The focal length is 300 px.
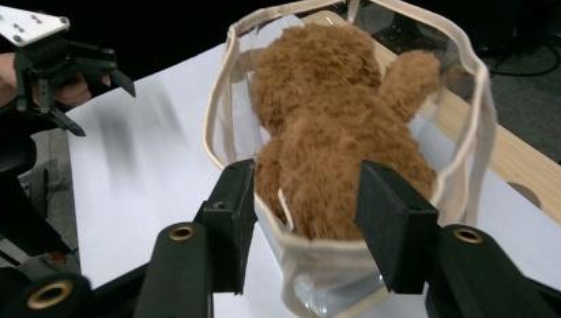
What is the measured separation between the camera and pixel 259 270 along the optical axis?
0.34m

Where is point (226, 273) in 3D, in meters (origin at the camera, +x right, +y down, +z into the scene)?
(-0.014, 0.029, 0.074)

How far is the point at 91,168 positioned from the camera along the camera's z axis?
46.1cm

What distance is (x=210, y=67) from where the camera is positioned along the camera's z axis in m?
0.58

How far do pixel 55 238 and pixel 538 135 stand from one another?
164.2 centimetres

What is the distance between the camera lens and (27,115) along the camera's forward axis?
364mm

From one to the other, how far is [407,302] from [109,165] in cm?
44.9

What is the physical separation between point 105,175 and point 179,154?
0.382 feet

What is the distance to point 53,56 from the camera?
380 millimetres

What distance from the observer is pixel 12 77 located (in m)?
0.39

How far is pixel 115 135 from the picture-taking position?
19.68 inches

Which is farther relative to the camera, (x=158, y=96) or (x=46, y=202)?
(x=46, y=202)

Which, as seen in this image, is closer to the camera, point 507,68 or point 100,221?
point 100,221

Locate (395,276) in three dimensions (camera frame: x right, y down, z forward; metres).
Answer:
(0.029, 0.030, 0.075)

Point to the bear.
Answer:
(330, 134)

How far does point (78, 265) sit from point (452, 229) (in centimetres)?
58.8

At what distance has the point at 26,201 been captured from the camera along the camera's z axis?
0.52 meters

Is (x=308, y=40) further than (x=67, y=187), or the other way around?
(x=67, y=187)
